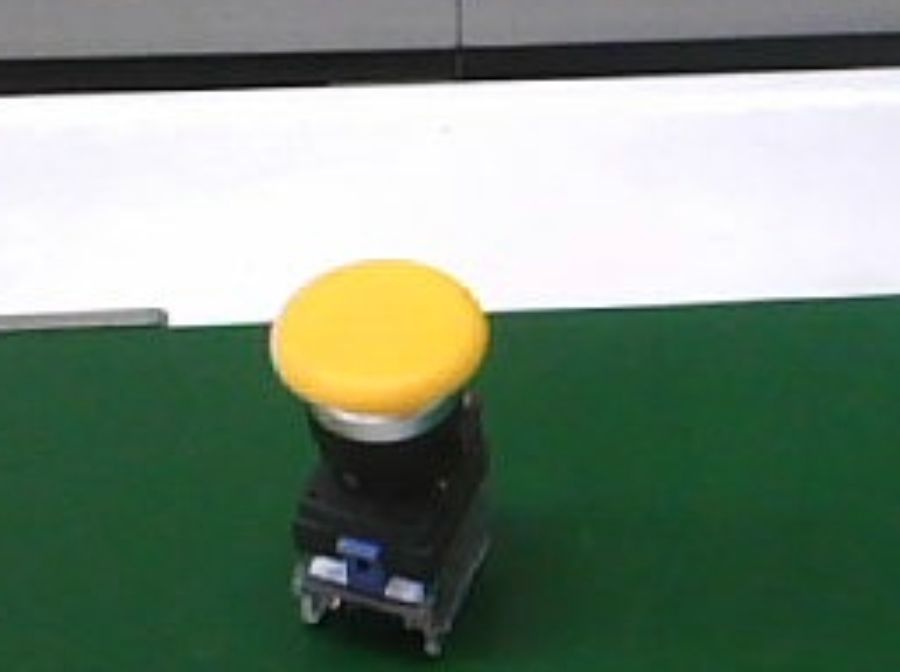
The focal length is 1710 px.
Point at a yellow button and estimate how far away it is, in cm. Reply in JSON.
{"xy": [383, 337], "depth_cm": 30.2}
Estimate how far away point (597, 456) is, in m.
0.380
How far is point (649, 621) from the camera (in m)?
0.347
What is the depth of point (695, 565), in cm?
35.7
